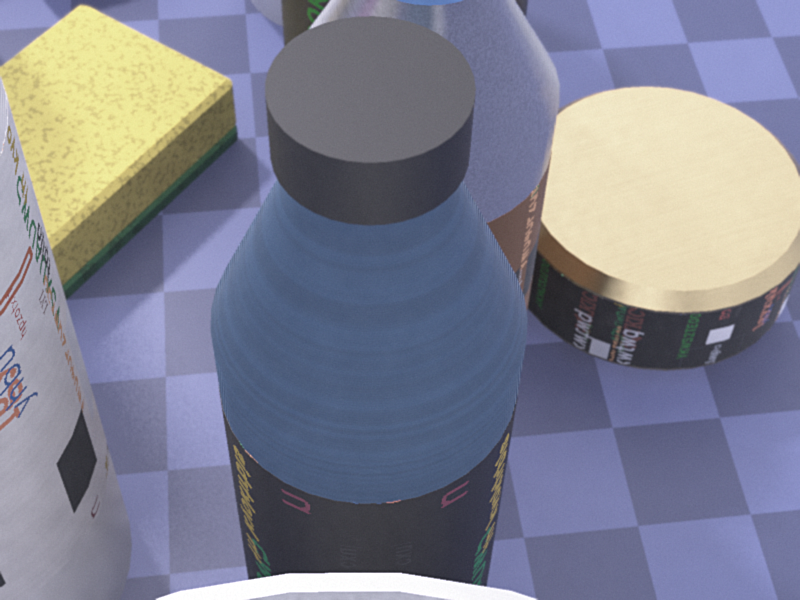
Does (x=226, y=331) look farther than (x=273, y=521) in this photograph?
No

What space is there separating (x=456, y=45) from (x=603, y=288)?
0.364ft

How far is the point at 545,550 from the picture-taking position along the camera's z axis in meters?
0.34

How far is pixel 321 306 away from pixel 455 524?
0.206ft

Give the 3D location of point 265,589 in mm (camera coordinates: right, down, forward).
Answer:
(-21, 45, 209)

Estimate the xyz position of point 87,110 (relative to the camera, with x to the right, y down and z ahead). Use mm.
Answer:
(-93, -56, 399)

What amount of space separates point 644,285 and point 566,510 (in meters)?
0.06

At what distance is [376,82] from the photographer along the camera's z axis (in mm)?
191

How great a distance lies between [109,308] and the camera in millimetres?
386

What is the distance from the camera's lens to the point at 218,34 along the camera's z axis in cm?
45.9

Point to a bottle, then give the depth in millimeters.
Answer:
[369,319], 204 millimeters

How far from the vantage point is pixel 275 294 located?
8.21 inches

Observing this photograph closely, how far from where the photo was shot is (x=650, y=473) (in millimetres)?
356

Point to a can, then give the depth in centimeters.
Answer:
(664,229), 36.3 centimeters

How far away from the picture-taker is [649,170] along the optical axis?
1.234ft

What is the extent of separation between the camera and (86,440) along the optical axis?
0.935ft

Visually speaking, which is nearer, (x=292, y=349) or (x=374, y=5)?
(x=292, y=349)

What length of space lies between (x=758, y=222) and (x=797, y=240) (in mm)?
11

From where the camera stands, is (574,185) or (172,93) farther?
(172,93)
